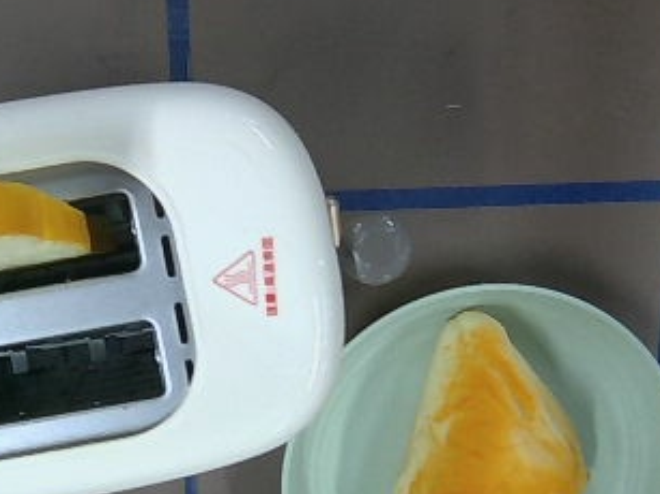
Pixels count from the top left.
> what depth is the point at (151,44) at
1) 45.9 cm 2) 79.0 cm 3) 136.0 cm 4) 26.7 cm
1
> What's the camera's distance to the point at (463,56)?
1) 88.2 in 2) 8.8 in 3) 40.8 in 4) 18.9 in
4
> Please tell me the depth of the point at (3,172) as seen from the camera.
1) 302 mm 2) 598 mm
1
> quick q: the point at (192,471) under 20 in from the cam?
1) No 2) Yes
2
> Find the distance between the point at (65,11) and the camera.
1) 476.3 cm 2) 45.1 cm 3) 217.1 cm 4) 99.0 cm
2
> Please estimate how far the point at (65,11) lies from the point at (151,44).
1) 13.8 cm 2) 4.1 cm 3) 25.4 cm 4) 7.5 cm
2
